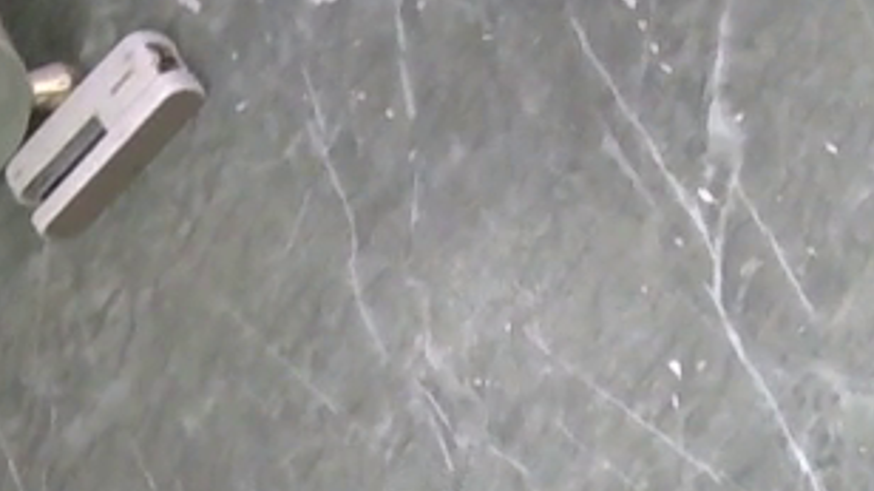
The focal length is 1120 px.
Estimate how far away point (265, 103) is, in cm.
49.7
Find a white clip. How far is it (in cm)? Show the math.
Pixel: (137, 97)
Endpoints: (66, 99), (138, 171)
Size in pixels = sqrt((138 - 66)^2 + (171 - 99)^2) = 102 px
True size: about 4.4 cm
Depth = focal length * true size / size in pixels = 1120 * 4.4 / 102 = 48.3 cm
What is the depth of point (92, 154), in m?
0.50
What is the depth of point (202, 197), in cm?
51.2
